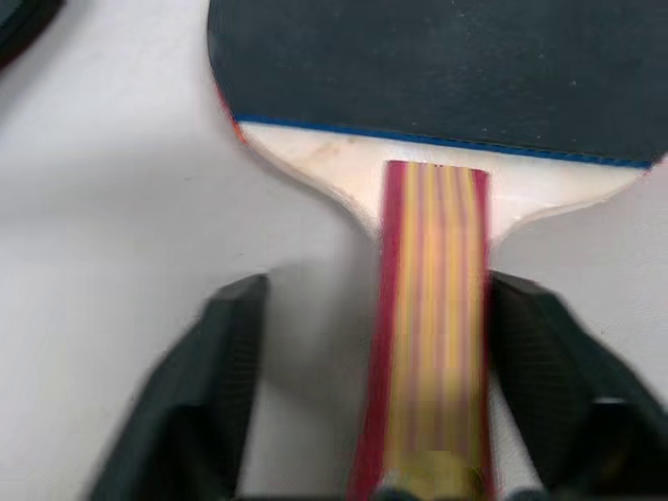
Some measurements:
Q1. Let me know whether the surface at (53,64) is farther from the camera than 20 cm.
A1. no

